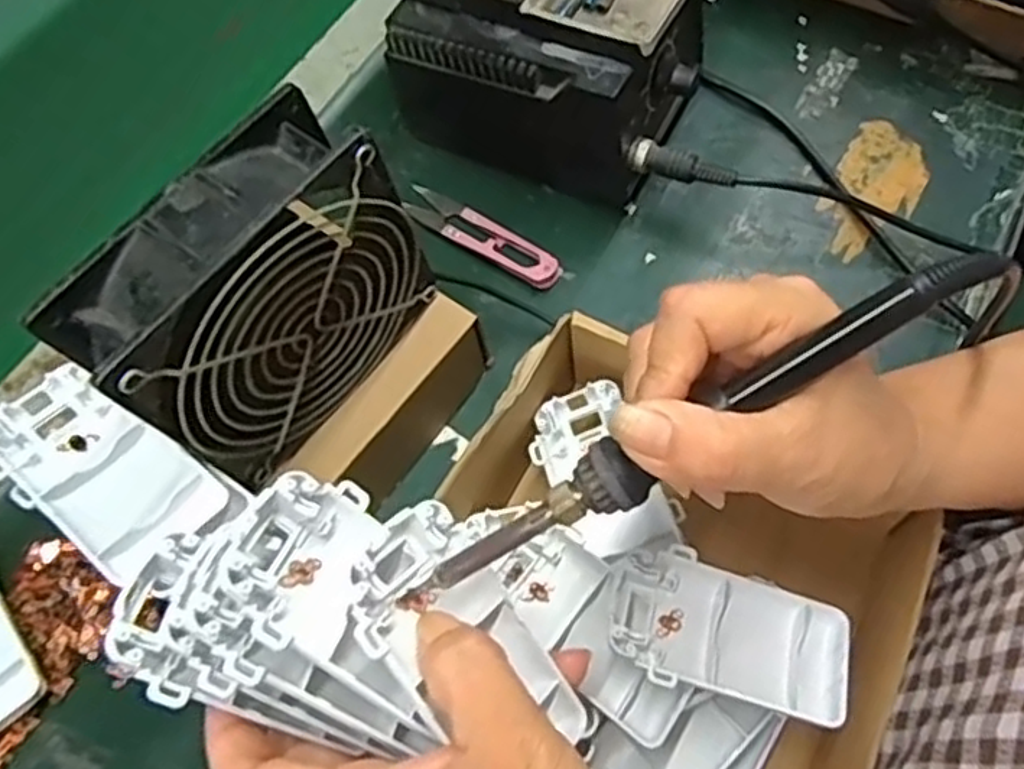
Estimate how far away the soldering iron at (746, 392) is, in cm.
26.1
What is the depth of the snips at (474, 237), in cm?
47.8
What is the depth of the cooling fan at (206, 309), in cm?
32.9
